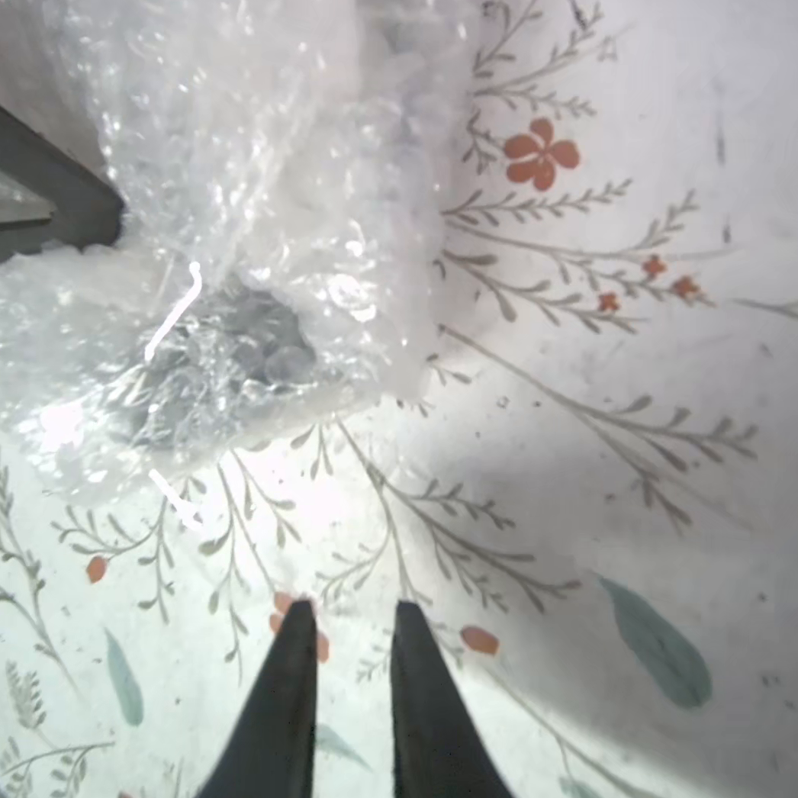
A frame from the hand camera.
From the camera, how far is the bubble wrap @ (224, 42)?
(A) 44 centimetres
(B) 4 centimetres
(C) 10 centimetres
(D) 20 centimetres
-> C
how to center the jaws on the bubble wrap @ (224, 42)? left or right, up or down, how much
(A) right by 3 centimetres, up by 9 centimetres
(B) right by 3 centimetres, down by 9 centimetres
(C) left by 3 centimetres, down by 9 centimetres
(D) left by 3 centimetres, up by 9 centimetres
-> D
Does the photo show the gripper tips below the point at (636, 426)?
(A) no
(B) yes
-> B
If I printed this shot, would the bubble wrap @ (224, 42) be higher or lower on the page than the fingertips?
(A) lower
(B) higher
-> B
